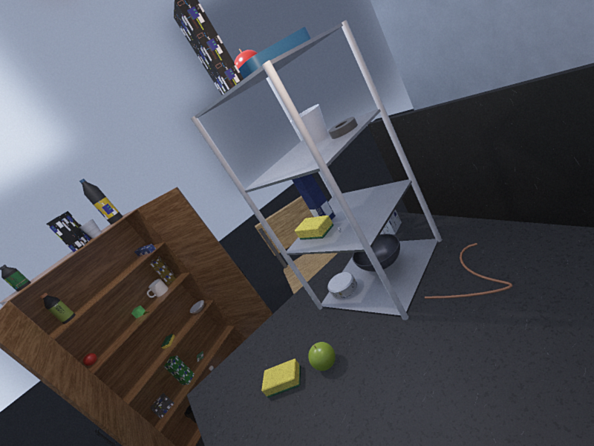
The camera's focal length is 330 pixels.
- Depth to the can at column 342, row 285, please. Roughly is fine.
- Approx. 94 centimeters
- What depth would a depth sensor at the camera report for the sponge at column 314, row 227? Roughly is fine.
- Approx. 86 centimeters
- Who's farther from the camera here, the cup at column 314, row 123 or the box at column 206, row 44?
- The cup
- Given 190 centimeters, is point column 292, row 152 nearer the camera than that? Write 1 for yes and 0 for no.
- 1
- Find which of point column 384, row 253 and point column 374, row 337 lies farther from the camera.
- Point column 384, row 253
